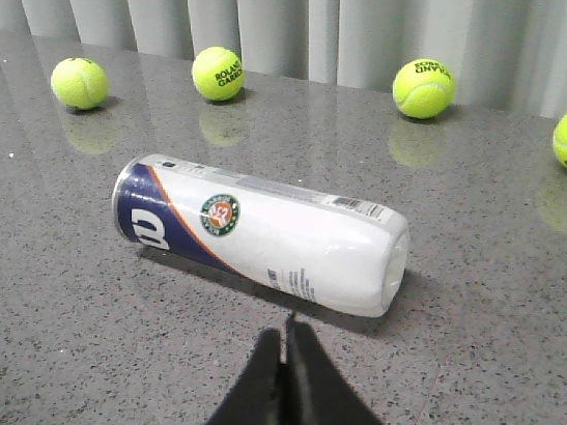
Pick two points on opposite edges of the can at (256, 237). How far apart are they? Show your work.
Real size ≈ 6.6 cm
Opposite edges: (245, 276), (273, 182)
Size in pixels = √((273 − 245)² + (276 − 182)²) = 98 px
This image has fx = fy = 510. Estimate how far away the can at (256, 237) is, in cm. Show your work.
Depth = focal length × real size ÷ size in pixels = 510 × 6.6 ÷ 98 = 34.3 cm
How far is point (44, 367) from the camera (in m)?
0.319
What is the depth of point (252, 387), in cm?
8.6
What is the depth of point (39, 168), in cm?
54.0
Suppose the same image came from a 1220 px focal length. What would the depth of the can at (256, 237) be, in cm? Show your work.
Depth = focal length × real size ÷ size in pixels = 1220 × 6.6 ÷ 98 = 82.2 cm
